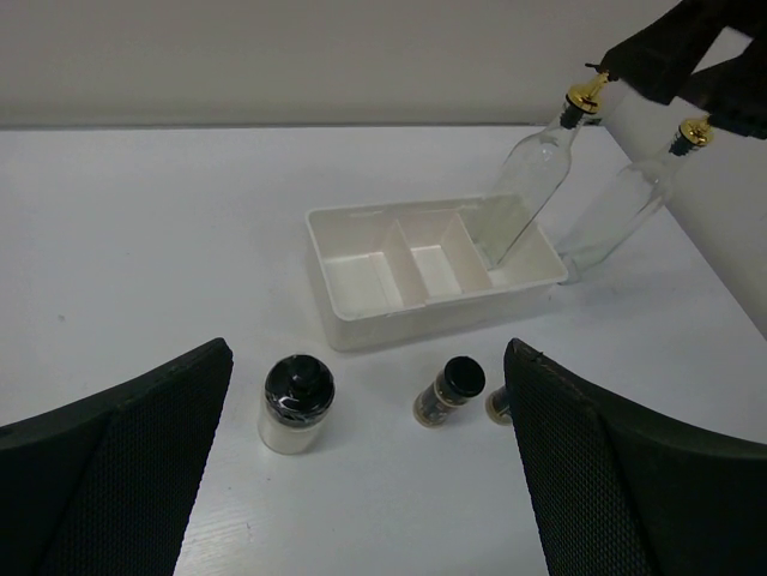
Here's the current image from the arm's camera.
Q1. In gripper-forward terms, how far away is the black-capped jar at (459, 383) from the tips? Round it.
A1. About 0.13 meters, forward only.

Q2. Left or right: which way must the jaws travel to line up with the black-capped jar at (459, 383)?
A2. Confirmed: right.

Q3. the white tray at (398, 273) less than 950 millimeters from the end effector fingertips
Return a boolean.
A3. True

